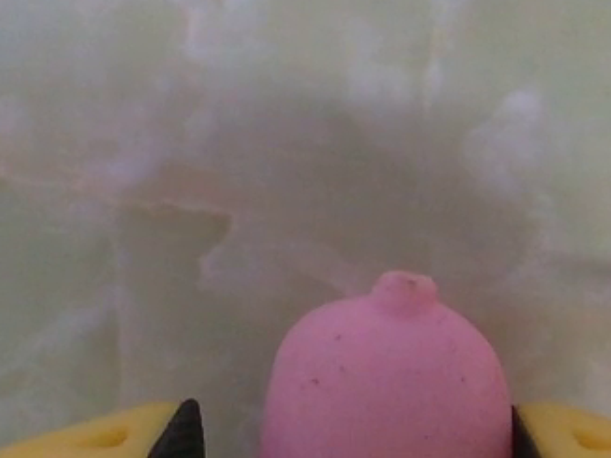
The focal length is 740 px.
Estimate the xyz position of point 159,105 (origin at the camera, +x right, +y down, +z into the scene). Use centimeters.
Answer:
(-2.1, -1.8, 10.4)

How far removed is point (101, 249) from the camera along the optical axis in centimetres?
10.4

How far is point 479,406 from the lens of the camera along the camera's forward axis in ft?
0.279

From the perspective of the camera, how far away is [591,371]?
104 millimetres

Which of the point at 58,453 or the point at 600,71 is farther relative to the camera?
the point at 600,71

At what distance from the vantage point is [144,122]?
0.104 metres

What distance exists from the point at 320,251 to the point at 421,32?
0.114 feet

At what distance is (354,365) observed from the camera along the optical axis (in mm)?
86

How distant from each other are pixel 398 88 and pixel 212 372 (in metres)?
0.048

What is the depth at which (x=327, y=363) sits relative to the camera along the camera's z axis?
8.7 cm

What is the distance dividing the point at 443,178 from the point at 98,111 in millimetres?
50

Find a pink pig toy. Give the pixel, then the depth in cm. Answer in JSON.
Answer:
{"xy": [389, 443], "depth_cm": 8.3}

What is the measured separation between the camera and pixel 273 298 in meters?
0.104

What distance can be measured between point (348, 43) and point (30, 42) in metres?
0.045

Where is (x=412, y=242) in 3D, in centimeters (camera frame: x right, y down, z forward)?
(1.5, 0.2, 10.4)

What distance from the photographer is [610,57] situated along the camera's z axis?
4.10 inches

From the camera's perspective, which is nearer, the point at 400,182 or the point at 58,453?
the point at 58,453
